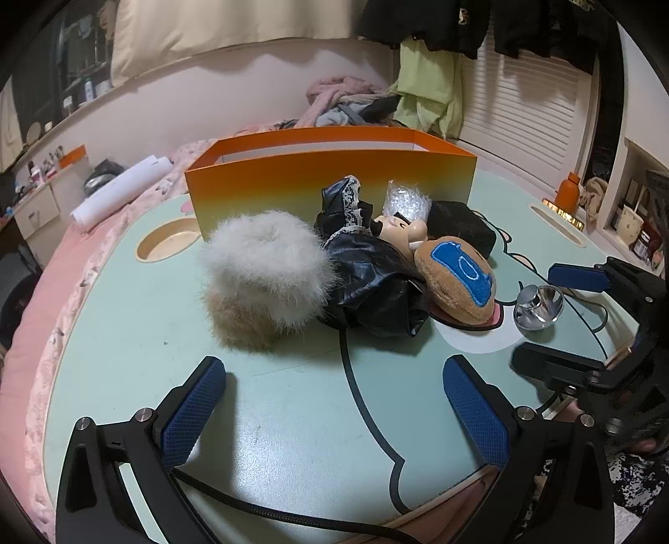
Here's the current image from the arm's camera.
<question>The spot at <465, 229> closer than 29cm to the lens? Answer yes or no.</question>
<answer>yes</answer>
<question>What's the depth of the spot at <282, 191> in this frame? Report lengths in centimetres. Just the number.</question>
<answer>16.8</answer>
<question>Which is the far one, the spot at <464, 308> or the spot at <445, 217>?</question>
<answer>spot at <445, 217></answer>
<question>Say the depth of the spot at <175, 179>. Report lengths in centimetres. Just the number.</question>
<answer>65.5</answer>
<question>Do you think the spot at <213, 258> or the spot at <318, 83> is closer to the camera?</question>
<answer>spot at <213, 258></answer>
